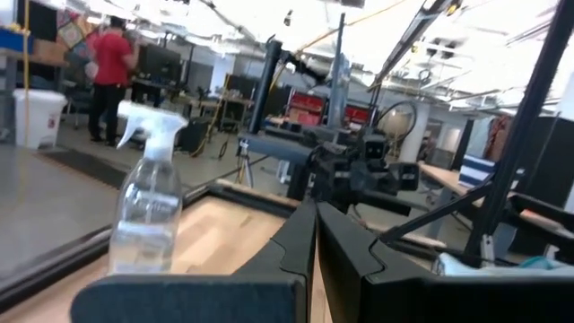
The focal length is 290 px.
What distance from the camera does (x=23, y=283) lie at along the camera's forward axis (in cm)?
35.0

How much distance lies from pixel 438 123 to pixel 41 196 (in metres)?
5.71

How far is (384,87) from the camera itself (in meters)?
5.49

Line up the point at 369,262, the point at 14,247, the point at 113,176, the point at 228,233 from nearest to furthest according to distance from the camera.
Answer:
the point at 369,262 < the point at 228,233 < the point at 14,247 < the point at 113,176

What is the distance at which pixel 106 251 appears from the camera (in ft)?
1.52

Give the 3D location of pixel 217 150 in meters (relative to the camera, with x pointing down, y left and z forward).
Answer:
(-0.257, 1.303, 5.255)

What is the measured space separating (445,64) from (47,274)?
6.08 meters

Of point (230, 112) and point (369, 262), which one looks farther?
point (230, 112)

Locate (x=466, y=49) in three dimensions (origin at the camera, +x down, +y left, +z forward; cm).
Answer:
(-202.3, -312.5, 507.5)

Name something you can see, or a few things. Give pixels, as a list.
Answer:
- clear spray bottle (143, 211)

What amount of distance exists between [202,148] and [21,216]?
312.7 cm

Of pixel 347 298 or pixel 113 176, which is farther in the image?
pixel 113 176

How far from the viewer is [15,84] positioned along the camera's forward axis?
328.8cm

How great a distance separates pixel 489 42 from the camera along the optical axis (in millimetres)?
4907

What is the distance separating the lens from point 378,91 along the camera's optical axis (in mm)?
5348

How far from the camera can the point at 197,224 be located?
0.64m

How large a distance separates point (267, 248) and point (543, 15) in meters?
5.68

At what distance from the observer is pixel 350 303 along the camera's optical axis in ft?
0.22
